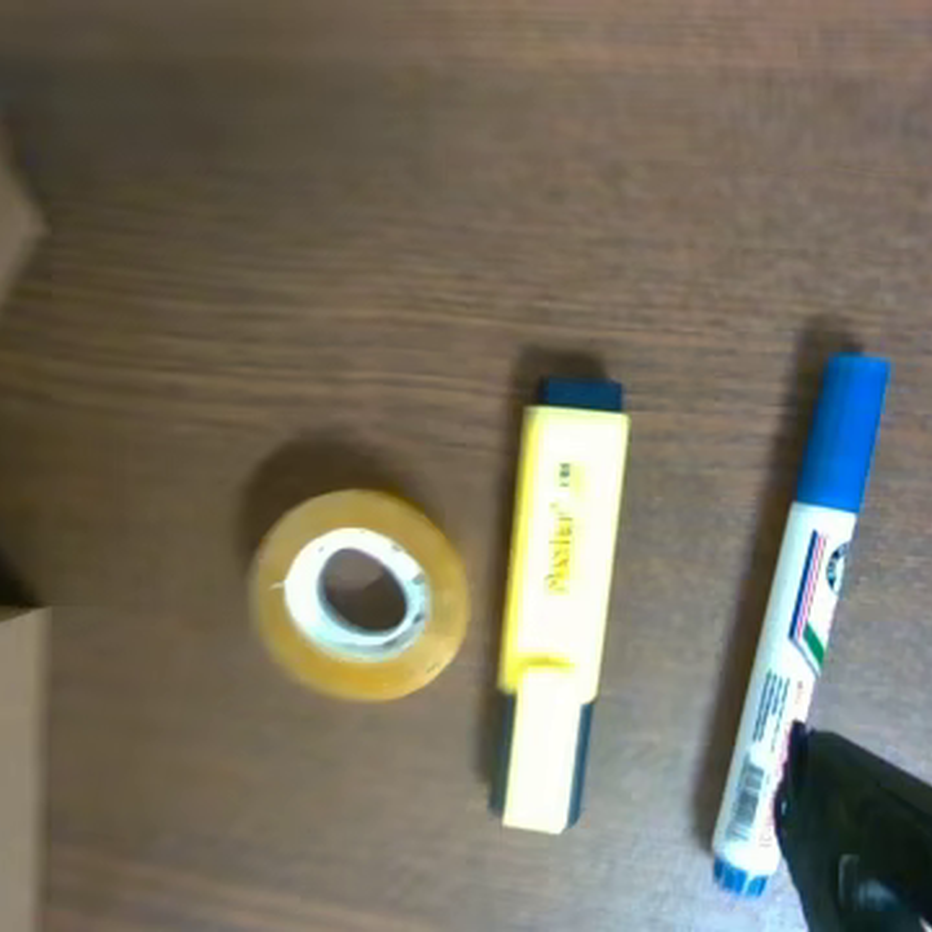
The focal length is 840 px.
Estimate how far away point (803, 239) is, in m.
0.220
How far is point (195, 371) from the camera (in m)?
0.243
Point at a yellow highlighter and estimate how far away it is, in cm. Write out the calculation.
Pixel: (576, 425)
Edges: (531, 830), (580, 382)
Size in pixels = sqrt((580 - 531)**2 + (830 - 382)**2) = 451 px
Real size ~ 11.7 cm
Depth = focal length * real size / size in pixels = 840 * 11.7 / 451 = 21.8 cm
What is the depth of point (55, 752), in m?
0.251
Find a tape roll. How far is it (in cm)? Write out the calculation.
Pixel: (368, 664)
Edges: (280, 519), (436, 674)
Size in pixels = sqrt((436 - 280)**2 + (674 - 519)**2) = 220 px
Real size ~ 5.7 cm
Depth = focal length * real size / size in pixels = 840 * 5.7 / 220 = 21.8 cm
